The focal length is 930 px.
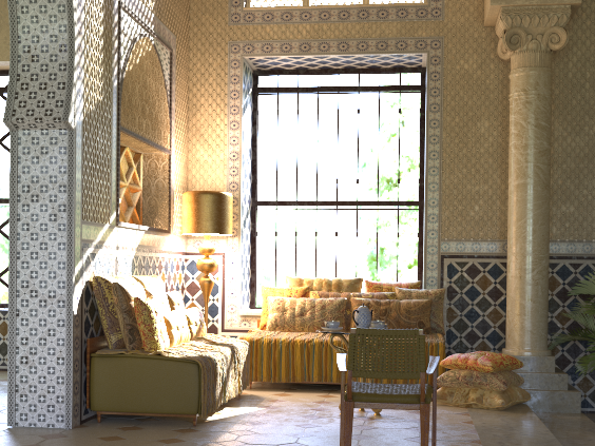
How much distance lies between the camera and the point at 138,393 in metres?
9.79

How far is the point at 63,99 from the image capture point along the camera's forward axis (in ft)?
31.4

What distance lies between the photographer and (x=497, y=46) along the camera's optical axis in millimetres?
14140

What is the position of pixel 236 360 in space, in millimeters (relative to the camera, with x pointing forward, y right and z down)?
(11383, -746, 1686)

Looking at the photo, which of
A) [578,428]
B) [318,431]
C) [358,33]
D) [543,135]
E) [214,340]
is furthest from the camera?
[358,33]

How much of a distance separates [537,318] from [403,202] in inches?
125

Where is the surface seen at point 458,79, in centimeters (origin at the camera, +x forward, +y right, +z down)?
(1419, 240, -213)

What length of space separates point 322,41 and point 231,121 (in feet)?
6.04

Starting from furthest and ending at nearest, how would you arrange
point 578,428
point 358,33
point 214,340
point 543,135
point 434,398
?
point 358,33, point 543,135, point 214,340, point 578,428, point 434,398

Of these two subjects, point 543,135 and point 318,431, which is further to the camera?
point 543,135

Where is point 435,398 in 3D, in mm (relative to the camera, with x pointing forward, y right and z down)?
(8387, 1244, 1583)

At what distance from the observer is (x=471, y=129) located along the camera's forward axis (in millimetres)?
14128

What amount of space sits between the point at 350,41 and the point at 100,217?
5.61 meters

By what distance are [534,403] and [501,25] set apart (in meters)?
5.24

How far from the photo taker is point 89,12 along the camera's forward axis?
1018 cm

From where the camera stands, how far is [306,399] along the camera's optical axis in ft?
39.7

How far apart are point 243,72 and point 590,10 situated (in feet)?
17.1

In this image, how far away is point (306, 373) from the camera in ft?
42.2

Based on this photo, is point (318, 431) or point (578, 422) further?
point (578, 422)

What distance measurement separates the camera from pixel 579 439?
34.5ft

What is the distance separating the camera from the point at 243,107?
14624 millimetres

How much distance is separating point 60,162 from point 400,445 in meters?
4.47

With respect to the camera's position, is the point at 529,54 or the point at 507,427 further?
the point at 529,54
